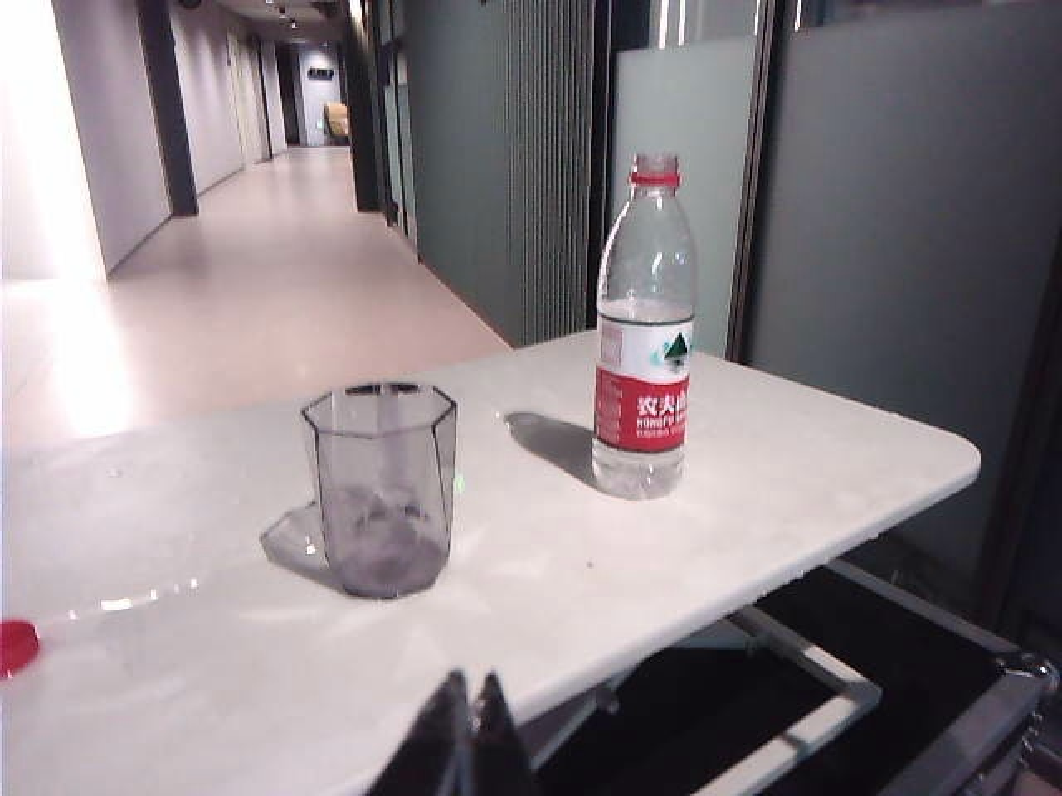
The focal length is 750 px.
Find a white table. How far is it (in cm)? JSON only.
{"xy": [798, 450], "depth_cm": 59.9}
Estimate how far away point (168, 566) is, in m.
0.449
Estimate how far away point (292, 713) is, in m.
0.339
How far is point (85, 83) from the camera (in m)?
4.494
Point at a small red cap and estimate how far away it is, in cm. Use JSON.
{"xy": [15, 645], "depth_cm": 36.4}
